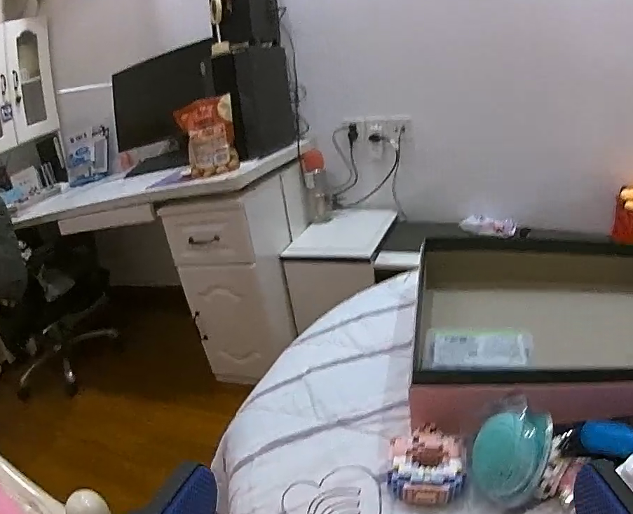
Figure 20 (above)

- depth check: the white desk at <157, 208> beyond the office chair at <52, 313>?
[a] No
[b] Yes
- [a]
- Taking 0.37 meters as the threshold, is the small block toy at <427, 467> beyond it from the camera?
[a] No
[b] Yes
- [a]
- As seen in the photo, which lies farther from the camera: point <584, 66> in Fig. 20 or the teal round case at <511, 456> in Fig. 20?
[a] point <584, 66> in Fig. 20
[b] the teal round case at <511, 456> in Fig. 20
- [a]
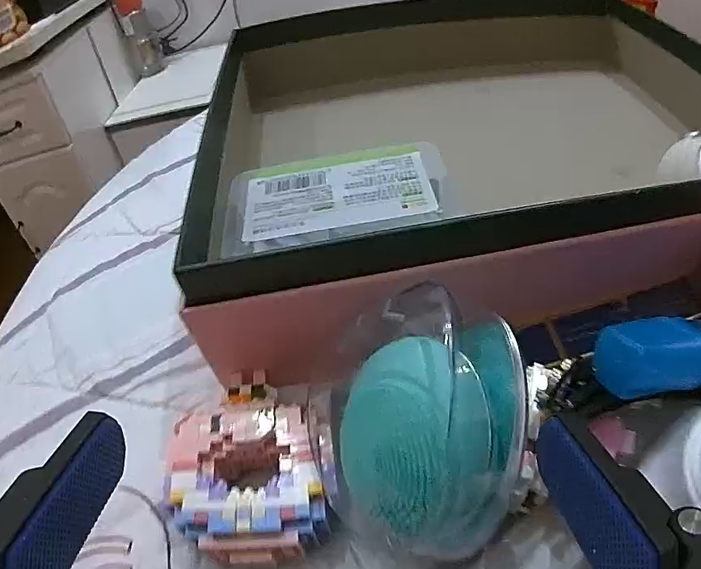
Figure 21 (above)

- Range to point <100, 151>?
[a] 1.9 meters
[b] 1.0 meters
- [b]
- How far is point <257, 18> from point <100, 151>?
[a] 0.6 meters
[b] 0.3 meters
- [a]
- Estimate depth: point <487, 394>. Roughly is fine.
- 0.1 meters
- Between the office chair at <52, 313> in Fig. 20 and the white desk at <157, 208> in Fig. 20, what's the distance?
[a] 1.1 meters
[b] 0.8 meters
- [b]
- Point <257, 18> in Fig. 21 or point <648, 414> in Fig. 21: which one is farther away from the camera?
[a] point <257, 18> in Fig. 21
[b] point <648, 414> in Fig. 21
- [a]
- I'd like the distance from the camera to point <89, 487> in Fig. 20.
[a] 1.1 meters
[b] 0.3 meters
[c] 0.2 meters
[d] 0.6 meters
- [a]
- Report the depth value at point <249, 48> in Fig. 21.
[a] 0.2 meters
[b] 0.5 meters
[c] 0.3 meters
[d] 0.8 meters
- [c]
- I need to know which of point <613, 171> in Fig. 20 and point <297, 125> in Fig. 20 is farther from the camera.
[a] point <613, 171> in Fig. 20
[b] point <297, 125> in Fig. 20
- [b]
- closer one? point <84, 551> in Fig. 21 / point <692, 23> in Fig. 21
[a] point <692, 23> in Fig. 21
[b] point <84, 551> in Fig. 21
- [b]
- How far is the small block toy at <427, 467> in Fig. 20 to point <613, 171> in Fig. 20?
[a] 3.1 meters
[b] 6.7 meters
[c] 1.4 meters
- [c]
